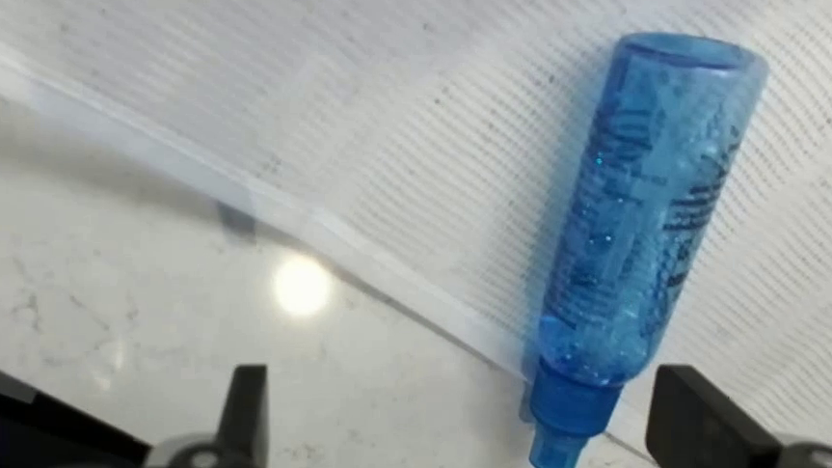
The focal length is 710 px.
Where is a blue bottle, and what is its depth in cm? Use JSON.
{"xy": [684, 81], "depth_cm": 14.5}
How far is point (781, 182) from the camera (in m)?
0.192
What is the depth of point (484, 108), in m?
0.173
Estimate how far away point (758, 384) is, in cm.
23.0
